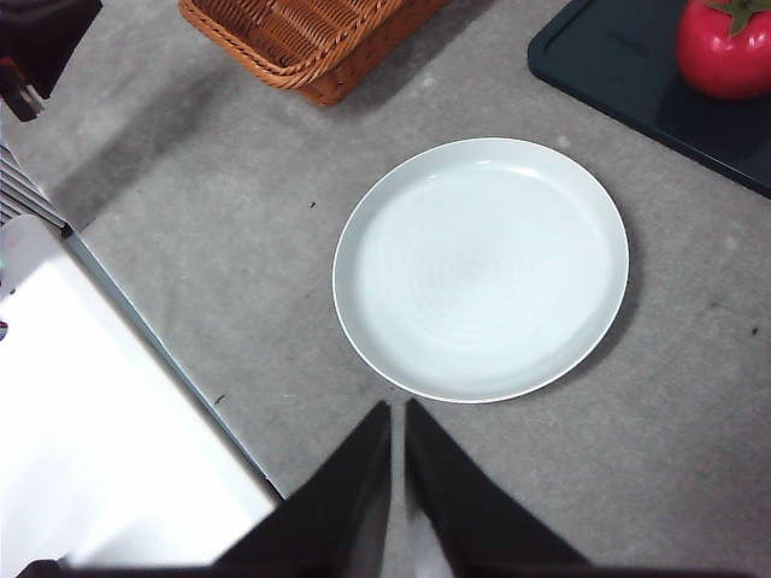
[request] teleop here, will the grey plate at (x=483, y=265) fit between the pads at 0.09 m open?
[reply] No.
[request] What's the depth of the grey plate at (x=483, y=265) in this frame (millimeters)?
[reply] ~355 mm.
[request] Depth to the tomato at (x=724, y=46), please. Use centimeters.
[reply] ~31.7 cm.
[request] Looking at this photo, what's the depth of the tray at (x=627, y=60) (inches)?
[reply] ~15.4 in.
